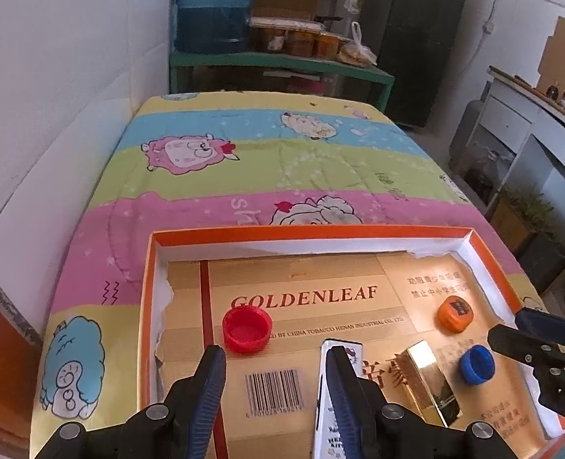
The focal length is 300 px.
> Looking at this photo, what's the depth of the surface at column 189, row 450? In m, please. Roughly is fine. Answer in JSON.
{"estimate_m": 0.06}
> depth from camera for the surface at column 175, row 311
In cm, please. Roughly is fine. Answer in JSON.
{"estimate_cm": 19}
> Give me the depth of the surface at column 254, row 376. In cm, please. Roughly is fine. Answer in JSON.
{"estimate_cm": 16}
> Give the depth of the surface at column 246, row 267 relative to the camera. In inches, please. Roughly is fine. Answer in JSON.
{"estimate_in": 9}
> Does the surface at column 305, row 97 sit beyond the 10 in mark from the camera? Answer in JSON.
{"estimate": true}
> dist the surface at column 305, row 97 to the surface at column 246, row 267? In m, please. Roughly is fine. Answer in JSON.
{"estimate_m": 0.49}
